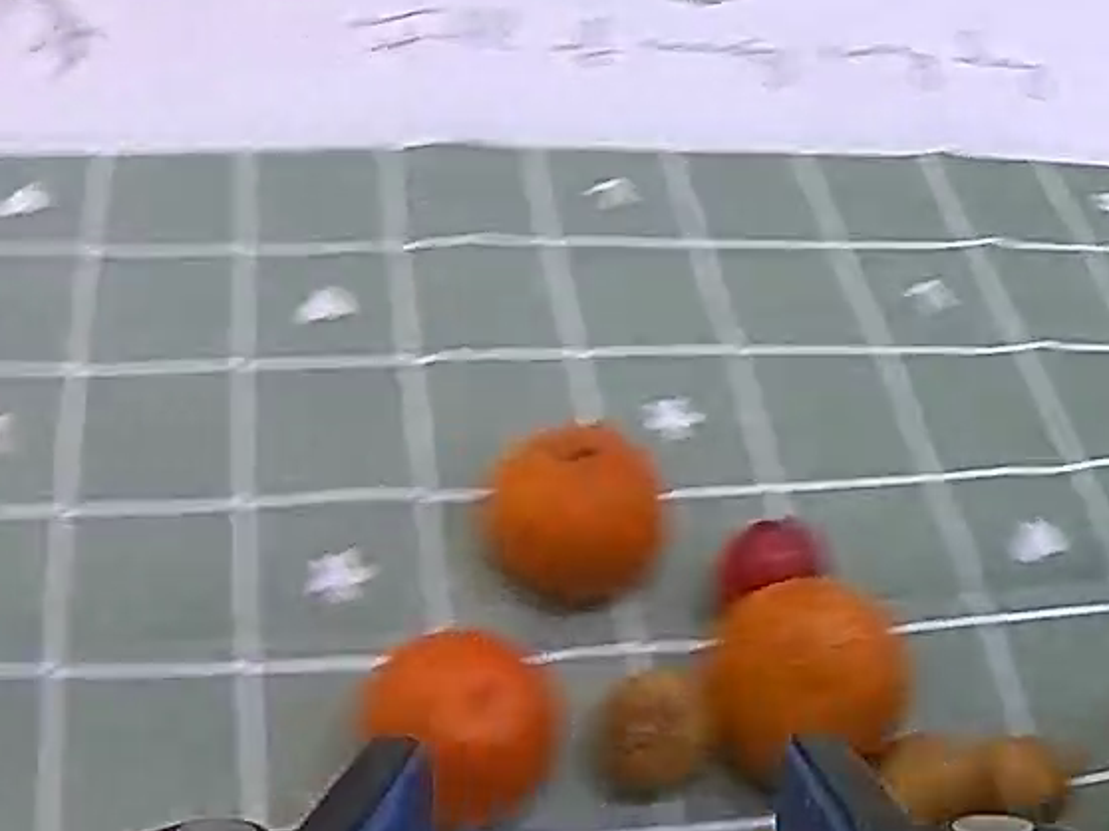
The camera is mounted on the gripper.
Prompt: If a card slides sideways across the lens and the orange seen at (567, 499) is still visible after the small red fruit seen at (776, 545) is hidden, which side did the card come from, left or right?
Response: right

Prompt: Would shifting the small red fruit seen at (776, 545) to the left, in the camera's view, reduce its clearance from the orange seen at (567, 499)?
Response: yes

